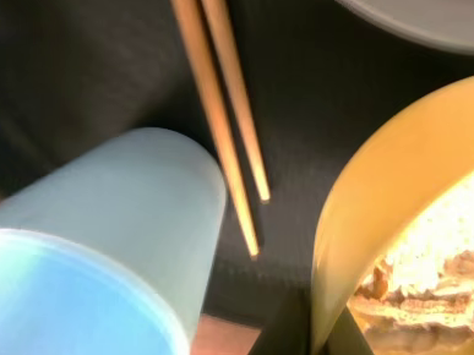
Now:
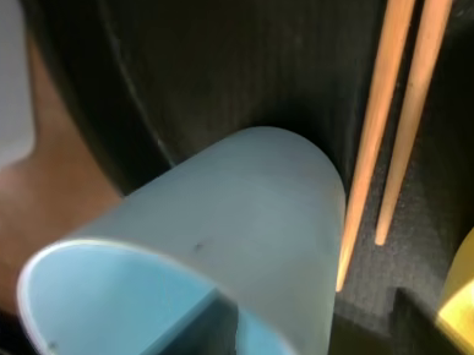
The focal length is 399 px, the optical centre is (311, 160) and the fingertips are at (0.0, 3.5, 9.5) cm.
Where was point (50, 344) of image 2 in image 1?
out of view
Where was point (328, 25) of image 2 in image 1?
[143, 30]
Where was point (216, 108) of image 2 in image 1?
[94, 127]
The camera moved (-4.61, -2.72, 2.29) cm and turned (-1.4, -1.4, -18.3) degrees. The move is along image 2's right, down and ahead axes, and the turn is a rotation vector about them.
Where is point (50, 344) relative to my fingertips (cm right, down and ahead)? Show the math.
Match in image 1: out of view, so can't triangulate
Depth by eye ≈ 10.6 cm
Right of the camera = (x - centre x) · depth / focal length = (50 - 311) · 10.6 / 399 = -6.9 cm
Down from the camera = (y - centre y) · depth / focal length = (344 - 160) · 10.6 / 399 = 4.9 cm
From the fingertips = (right, down, depth) - fingertips = (-6.9, 4.9, 10.6) - (0.0, 3.5, 9.5) = (-6.9, 1.4, 1.1) cm
Between the fingers? no
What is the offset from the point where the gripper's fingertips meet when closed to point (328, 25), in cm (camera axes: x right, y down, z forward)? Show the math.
Match in image 1: (143, 30)
Lens distortion: small
With the camera's turn undone = (143, 30) rotated by (1.4, 1.4, 18.3) degrees = (203, -24)
Shift in x = 203 - 328 = -125 px
Pixels from centre = 203 - 311 = -108 px
Depth = (focal length · move right - pixels from centre · move ahead) / shift = (399 · (-4.61) - (-108) · 2.29) / (-125) = (-1839.39 - (-247.32)) / (-125) = -1592.07 / (-125) = 12.7 cm
Right of the camera = (x - centre x) · depth / focal length = (328 - 311) · 12.7 / 399 = 0.5 cm
Down from the camera = (y - centre y) · depth / focal length = (25 - 160) · 12.7 / 399 = -4.3 cm
From the fingertips = (right, down, depth) - fingertips = (0.5, -4.3, 12.7) - (0.0, 3.5, 9.5) = (0.5, -7.8, 3.2) cm
Between the fingers? no
